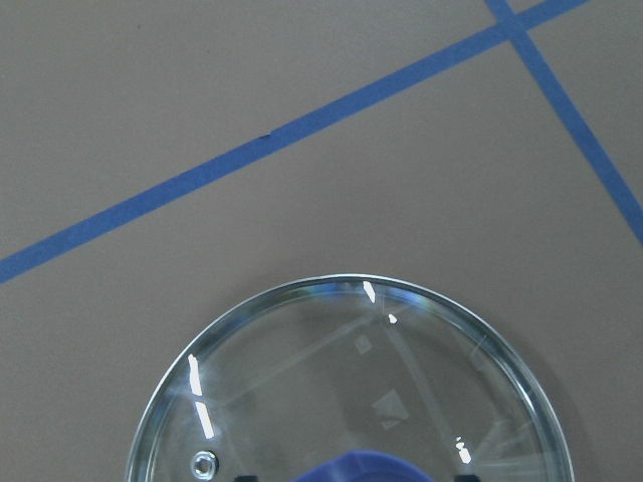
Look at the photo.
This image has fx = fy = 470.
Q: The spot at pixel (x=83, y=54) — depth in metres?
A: 0.227
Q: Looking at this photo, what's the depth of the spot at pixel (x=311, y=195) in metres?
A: 0.217
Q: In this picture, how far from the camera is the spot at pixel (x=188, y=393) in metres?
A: 0.203
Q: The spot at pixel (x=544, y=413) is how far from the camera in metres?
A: 0.200
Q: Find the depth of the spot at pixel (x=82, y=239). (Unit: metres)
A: 0.213
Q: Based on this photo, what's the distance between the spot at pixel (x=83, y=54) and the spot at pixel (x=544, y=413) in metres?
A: 0.270
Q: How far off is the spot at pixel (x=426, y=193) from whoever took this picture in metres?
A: 0.218
